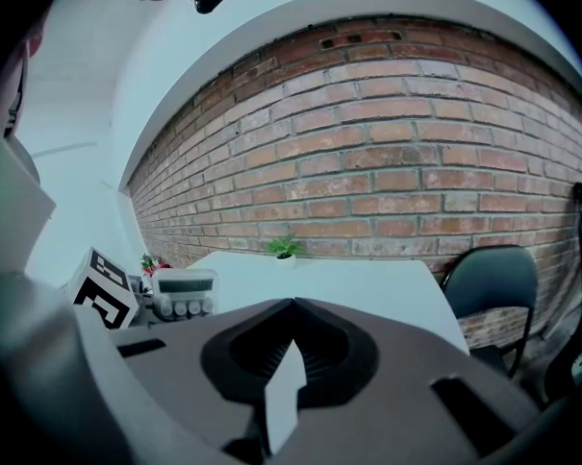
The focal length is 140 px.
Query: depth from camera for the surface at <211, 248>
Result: 0.668 m
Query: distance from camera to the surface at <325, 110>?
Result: 0.287 m
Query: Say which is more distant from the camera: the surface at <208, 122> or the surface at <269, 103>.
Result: the surface at <208, 122>
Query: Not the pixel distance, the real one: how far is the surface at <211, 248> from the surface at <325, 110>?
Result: 0.723 m
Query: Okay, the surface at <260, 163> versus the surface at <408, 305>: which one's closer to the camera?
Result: the surface at <408, 305>
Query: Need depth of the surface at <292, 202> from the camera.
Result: 0.414 m
